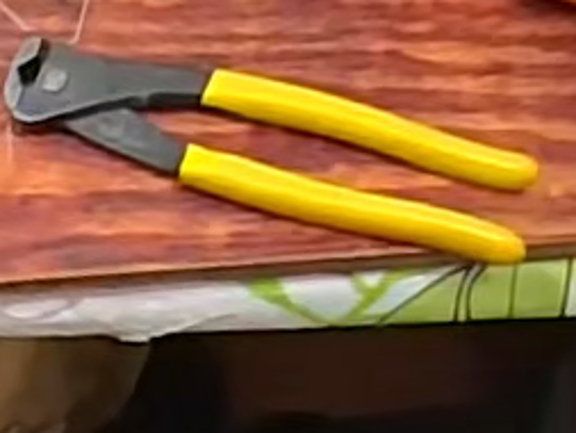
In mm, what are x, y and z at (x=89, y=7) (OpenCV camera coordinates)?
(-67, -71, 436)

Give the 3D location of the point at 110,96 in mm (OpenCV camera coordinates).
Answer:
(-56, -37, 405)

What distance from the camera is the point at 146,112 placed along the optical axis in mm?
418

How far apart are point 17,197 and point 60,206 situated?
0.01m

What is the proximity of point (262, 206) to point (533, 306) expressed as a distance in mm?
101

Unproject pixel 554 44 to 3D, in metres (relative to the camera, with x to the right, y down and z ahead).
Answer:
(0.090, -0.059, 0.444)

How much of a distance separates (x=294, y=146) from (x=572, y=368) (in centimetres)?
77.3

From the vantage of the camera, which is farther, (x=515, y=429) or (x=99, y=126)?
(x=515, y=429)

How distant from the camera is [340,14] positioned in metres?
0.44

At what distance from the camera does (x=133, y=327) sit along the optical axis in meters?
0.42

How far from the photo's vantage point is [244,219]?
1.335 ft

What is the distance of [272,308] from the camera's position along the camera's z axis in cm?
42.6

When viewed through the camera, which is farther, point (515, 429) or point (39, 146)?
point (515, 429)

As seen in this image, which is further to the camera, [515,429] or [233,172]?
[515,429]

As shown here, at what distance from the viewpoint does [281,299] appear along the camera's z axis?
42.2 centimetres

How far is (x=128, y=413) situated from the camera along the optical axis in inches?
43.94

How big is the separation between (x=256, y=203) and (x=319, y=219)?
0.02 meters

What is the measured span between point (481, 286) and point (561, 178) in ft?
0.14

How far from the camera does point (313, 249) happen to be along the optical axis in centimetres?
40.6

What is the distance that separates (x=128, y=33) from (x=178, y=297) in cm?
9.1

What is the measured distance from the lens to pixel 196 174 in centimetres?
40.3
